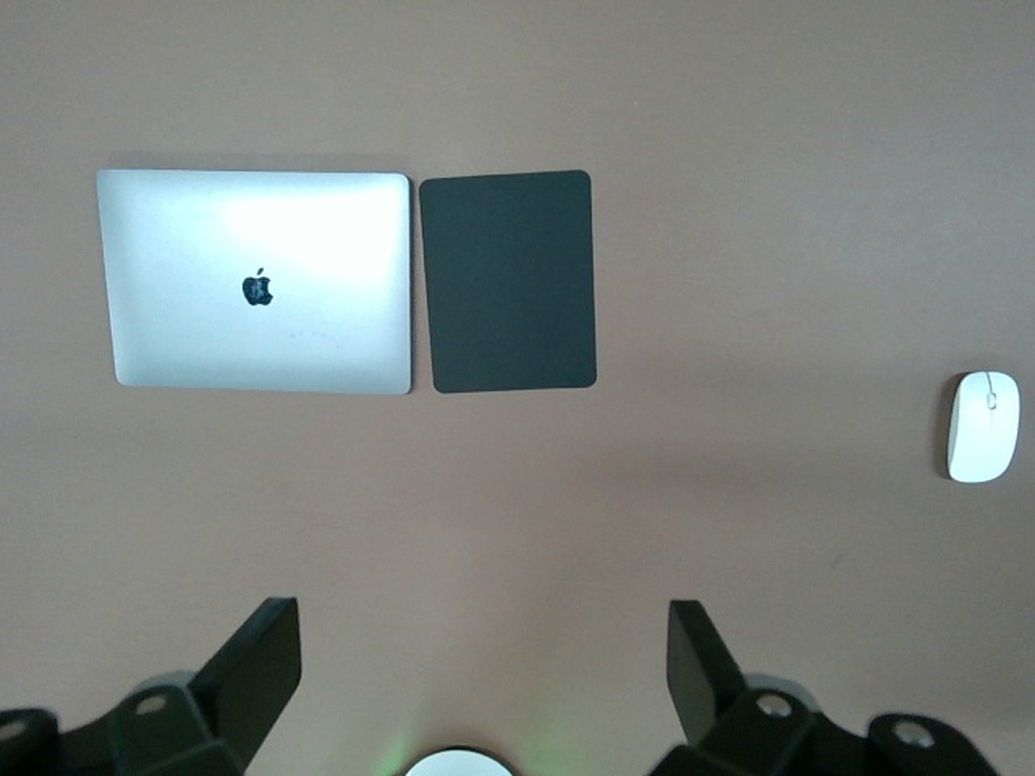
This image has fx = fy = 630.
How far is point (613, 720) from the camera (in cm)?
69.4
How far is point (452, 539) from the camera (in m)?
0.66
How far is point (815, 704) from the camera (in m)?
0.68
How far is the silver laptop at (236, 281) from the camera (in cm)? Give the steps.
Physical span: about 30.2 cm
Edges: (107, 279), (410, 284)
Span in the image = sqrt((410 - 107)^2 + (284 - 279)^2) = 303 px
Distance = focal length * physical span / span in the image = 630 * 30.2 / 303 = 62.8 cm
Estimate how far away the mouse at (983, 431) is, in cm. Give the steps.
Physical span: about 11.2 cm
Edges: (977, 482), (991, 371)
Span in the image = sqrt((991 - 977)^2 + (482 - 371)^2) = 112 px
Distance = focal length * physical span / span in the image = 630 * 11.2 / 112 = 63.0 cm
